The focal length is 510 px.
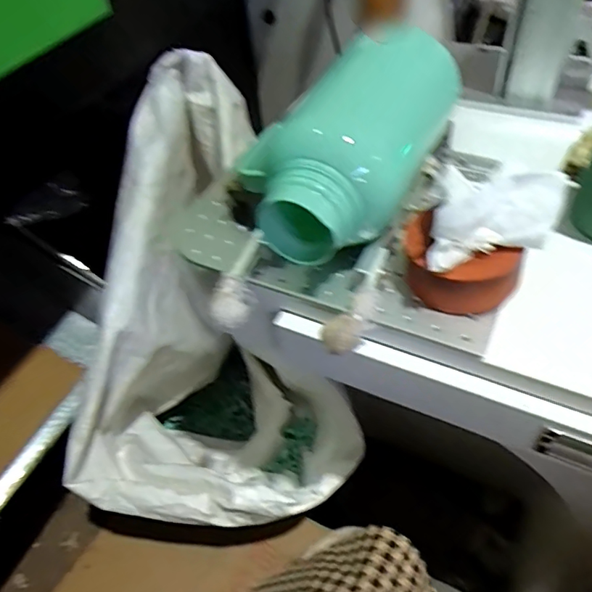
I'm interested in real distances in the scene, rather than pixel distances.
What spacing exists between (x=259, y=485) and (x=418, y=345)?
0.378 metres

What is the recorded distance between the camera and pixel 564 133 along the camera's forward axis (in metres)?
0.636

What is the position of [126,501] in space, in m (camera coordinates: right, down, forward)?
(-0.234, 0.284, 0.704)

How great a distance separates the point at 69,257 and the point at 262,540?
1.905 ft

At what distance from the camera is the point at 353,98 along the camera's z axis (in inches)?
18.04

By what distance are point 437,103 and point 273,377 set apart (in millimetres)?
612

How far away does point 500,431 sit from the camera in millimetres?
441

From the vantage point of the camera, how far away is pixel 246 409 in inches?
42.98

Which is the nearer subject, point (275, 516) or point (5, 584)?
point (275, 516)

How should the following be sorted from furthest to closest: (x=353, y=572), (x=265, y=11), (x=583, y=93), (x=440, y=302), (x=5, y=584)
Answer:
(x=265, y=11) > (x=5, y=584) > (x=583, y=93) > (x=440, y=302) > (x=353, y=572)

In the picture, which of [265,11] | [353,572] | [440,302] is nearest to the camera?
[353,572]

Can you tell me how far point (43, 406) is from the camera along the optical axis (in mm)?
907

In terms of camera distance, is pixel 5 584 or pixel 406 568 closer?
pixel 406 568

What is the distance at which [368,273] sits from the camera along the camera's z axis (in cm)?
44.2

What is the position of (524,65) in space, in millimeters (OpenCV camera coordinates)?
(280, -283, 626)

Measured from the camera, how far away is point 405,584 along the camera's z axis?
39.1 cm

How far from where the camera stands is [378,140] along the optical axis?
45.3cm

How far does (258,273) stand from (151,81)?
52.0 centimetres

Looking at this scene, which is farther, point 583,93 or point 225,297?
point 583,93

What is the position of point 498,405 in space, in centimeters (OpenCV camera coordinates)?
(17.0, 9.2, 42.9)

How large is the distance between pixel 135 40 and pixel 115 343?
1.435 ft

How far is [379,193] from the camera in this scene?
44.5 centimetres

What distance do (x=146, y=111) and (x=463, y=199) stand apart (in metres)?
0.642
